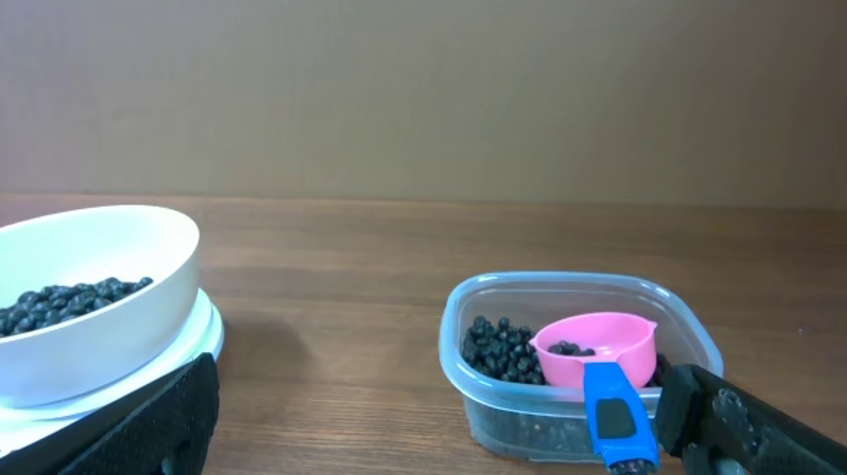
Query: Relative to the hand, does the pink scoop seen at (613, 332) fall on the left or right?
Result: Right
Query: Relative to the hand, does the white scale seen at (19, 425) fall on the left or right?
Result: Left
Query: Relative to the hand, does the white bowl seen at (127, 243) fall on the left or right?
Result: Left
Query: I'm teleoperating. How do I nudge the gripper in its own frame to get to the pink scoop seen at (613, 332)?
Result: 0.114 m to the right, 0.137 m down and 0.188 m forward
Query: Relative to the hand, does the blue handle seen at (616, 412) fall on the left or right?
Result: Right
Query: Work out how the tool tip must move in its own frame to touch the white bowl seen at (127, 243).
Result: 0.258 m to the left, 0.105 m down and 0.256 m forward
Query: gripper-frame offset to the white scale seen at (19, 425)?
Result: 0.248 m to the left, 0.152 m down and 0.121 m forward
